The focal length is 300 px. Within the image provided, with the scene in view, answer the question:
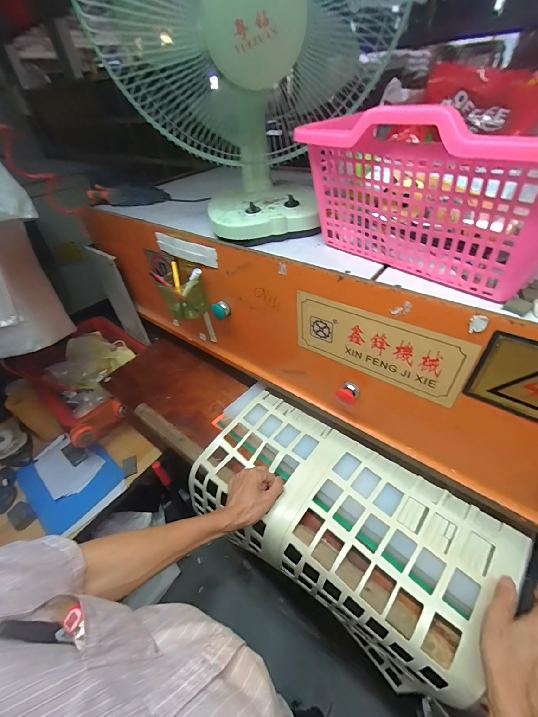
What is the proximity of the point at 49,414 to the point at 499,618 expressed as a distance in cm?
112.7

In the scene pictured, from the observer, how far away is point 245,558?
136.3 cm

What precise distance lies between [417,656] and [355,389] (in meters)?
0.39

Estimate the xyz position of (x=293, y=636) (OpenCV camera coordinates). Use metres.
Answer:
(0.099, 1.105, 1.179)

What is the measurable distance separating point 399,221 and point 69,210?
2.975 feet

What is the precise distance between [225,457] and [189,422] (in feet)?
0.58

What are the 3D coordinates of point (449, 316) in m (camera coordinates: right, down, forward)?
(0.217, -0.051, 0.358)

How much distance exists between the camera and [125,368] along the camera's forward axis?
0.97 m

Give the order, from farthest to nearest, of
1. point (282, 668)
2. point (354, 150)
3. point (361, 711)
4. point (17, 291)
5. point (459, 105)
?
1. point (282, 668)
2. point (361, 711)
3. point (17, 291)
4. point (459, 105)
5. point (354, 150)

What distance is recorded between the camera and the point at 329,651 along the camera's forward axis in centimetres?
112.0

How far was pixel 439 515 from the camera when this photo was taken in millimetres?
516

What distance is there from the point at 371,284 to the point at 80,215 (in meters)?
0.85

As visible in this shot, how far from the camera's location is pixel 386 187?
1.216 ft

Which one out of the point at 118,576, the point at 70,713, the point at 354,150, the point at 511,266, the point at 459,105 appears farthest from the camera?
the point at 459,105

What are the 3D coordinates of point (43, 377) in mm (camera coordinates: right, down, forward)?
(-805, 67, 1061)

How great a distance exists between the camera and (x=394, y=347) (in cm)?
43.6

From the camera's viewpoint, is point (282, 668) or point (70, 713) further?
point (282, 668)

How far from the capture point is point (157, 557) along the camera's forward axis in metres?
0.43

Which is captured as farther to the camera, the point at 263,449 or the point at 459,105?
the point at 263,449

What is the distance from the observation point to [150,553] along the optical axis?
1.385 ft

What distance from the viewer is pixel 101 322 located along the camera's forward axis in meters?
1.28

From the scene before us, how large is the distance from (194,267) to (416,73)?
1.916 ft

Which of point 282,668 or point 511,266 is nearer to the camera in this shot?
point 511,266
